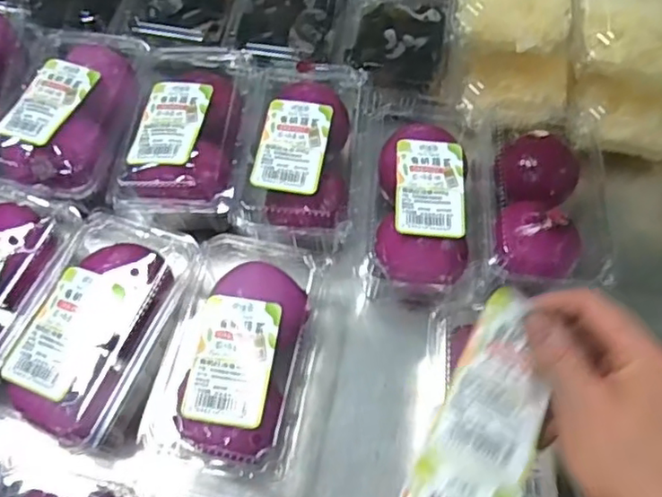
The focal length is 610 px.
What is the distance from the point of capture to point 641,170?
0.61 metres

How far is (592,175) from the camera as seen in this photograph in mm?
525

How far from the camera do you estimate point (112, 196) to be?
0.51 meters

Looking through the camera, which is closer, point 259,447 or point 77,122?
point 259,447

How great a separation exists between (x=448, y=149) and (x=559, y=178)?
0.344ft

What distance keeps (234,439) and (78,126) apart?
0.30 metres

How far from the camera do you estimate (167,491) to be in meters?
0.45

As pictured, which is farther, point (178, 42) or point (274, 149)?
point (178, 42)

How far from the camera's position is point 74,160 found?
1.679ft

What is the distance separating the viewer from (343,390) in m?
0.50

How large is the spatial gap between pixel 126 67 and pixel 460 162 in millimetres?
324

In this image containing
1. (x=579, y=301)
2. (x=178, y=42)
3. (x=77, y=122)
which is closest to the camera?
(x=579, y=301)

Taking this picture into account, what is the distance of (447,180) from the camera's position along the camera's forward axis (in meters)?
0.50

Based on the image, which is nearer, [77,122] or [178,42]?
[77,122]

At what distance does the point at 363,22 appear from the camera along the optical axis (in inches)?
24.20

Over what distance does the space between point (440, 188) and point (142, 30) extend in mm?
341

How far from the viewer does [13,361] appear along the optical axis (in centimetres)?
42.5

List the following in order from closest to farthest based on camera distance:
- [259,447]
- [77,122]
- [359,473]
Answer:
1. [259,447]
2. [359,473]
3. [77,122]

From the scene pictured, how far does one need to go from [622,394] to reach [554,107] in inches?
14.25

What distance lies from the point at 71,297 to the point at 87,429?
9.6 cm

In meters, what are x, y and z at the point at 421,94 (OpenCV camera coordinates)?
(0.087, -0.149, 0.588)

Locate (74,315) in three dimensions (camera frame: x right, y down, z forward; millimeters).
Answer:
(-186, 48, 440)

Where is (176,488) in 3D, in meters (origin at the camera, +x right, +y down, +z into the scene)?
(-0.117, 0.181, 0.458)
